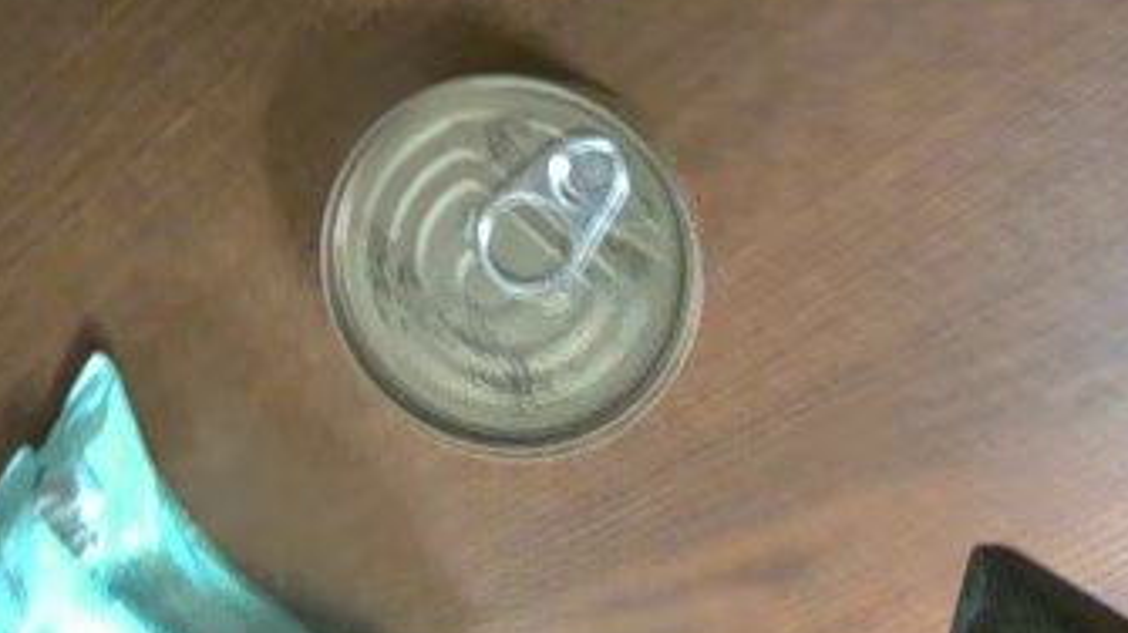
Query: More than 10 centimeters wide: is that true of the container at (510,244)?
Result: no
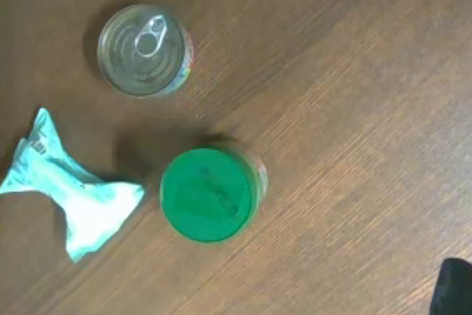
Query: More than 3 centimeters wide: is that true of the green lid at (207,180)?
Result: yes
